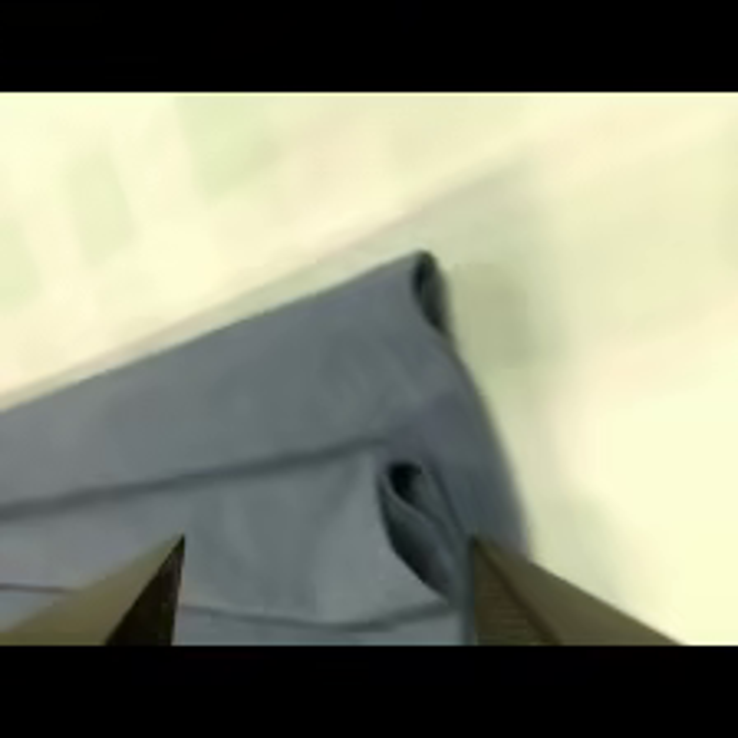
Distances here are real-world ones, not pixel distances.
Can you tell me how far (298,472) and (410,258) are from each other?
0.302 feet

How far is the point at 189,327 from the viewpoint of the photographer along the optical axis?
0.315 meters

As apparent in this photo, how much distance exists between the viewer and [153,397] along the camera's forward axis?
0.314 m

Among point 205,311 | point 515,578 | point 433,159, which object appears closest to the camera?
point 515,578

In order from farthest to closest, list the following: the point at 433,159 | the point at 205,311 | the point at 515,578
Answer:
the point at 205,311, the point at 433,159, the point at 515,578

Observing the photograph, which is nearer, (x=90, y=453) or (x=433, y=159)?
(x=433, y=159)

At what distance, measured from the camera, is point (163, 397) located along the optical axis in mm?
310

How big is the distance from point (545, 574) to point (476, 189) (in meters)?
0.114

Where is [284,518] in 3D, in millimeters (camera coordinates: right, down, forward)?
(-14, 42, 290)

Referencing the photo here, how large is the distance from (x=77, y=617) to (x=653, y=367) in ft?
0.514

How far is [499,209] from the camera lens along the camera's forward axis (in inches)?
8.56

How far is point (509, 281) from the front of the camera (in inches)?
8.73

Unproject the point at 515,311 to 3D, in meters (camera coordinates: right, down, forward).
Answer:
(0.058, -0.029, 0.223)

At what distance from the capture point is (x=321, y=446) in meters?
0.271

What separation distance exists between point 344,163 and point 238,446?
11.3 cm

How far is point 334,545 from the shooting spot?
0.277m

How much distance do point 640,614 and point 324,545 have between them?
0.109 meters

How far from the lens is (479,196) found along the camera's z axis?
22.0 cm

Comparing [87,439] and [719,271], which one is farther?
[87,439]

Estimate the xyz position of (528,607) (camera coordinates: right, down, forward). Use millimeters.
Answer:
(43, 41, 155)

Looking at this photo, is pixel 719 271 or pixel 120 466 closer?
pixel 719 271

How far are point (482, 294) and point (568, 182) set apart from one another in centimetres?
4.0

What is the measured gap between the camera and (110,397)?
1.085 ft
